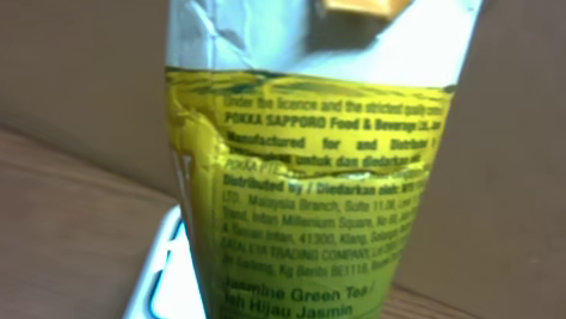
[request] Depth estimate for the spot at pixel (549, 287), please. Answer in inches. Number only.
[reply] 15.5
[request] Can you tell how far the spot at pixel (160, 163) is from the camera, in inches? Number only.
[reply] 15.8
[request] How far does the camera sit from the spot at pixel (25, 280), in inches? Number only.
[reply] 12.3
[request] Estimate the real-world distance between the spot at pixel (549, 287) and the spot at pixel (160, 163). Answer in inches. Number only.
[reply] 16.7
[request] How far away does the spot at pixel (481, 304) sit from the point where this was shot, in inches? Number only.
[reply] 17.1
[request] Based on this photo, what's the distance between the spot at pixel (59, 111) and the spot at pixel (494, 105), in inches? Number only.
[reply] 15.3
